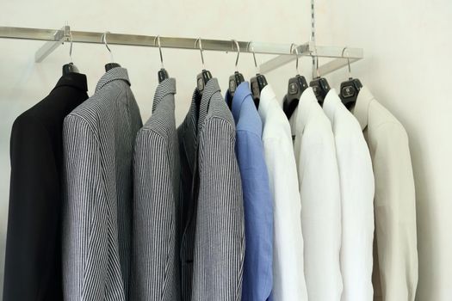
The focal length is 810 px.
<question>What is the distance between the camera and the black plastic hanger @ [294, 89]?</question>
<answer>Approx. 234 centimetres</answer>
